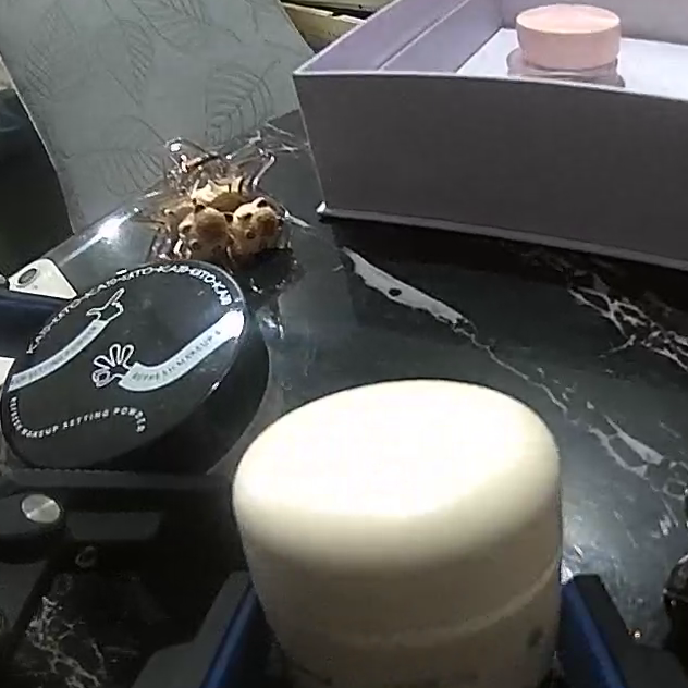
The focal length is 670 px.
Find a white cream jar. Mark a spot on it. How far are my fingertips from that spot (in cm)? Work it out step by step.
Where the fingertips would meet: pixel (417, 596), depth ≈ 12.9 cm
White cream jar: pixel (407, 574), depth ≈ 9.1 cm
Ahead = object depth - fingertip depth = 9.1 - 12.9 = -3.8 cm
Right of the fingertips ≈ -0.2 cm
Down from the fingertips ≈ -1.4 cm
Total distance = sqrt(ahead^2 + right^2 + down^2) = sqrt((-3.8)^2 + (-0.2)^2 + (-1.4)^2) = 4.1 cm
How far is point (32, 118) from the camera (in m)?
0.671
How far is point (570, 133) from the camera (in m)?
0.183
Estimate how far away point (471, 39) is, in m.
0.330
